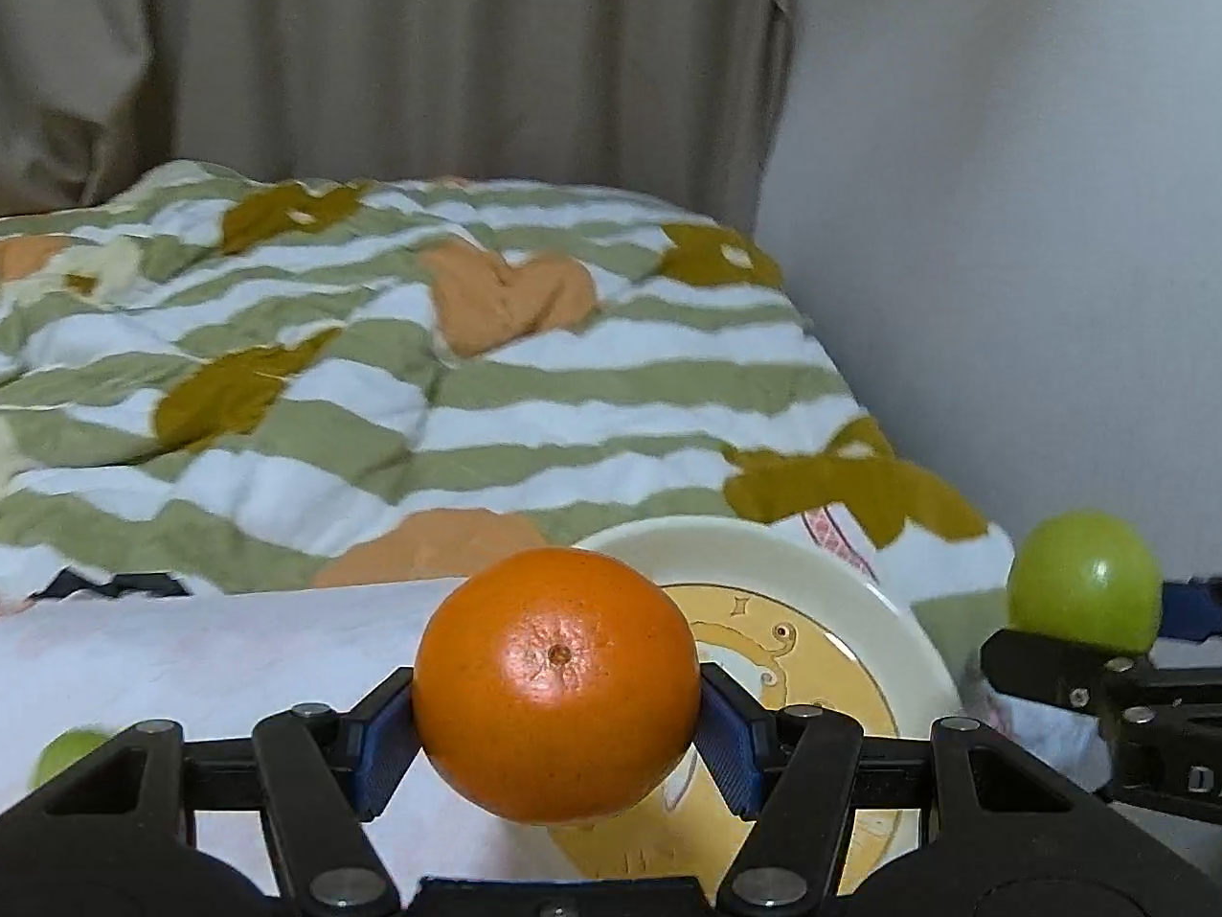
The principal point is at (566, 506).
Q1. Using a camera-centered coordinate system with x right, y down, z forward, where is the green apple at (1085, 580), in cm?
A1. (14.0, 1.6, 15.4)

